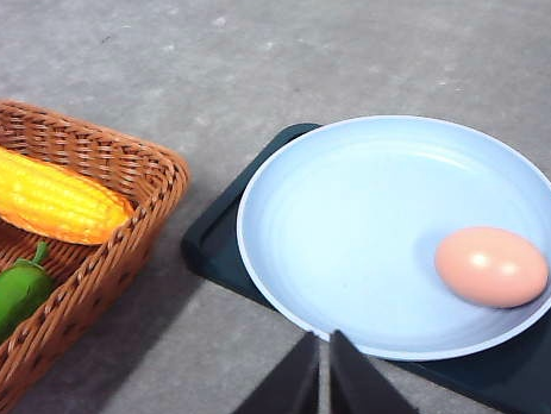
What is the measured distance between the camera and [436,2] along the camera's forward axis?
0.578 metres

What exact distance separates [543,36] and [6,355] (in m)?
0.513

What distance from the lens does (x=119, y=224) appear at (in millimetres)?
329

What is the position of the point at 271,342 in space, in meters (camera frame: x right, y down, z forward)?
(-0.002, 0.077, 0.307)

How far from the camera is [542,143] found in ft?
1.315

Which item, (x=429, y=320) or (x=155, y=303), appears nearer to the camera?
(x=429, y=320)

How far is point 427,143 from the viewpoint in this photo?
0.380m

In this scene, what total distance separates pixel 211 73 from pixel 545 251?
34.5 cm

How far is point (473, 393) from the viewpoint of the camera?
0.265 metres

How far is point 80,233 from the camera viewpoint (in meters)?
0.331

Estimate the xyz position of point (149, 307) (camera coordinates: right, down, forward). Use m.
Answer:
(-0.076, 0.061, 0.334)

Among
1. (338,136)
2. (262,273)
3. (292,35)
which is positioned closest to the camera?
(262,273)

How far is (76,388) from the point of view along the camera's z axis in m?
0.301

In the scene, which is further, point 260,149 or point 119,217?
point 260,149

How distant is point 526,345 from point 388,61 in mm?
312

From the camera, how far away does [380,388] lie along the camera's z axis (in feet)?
0.302

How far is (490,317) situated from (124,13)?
1.727 feet

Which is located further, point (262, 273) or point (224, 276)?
point (224, 276)

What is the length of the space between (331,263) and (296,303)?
0.040 m

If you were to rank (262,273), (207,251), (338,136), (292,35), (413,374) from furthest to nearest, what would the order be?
1. (292,35)
2. (338,136)
3. (207,251)
4. (262,273)
5. (413,374)

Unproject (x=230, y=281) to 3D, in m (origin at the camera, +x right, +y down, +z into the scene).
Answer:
(-0.028, 0.046, 0.334)

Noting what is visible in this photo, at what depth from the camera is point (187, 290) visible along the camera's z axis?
34.0 centimetres

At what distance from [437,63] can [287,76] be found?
14.0cm
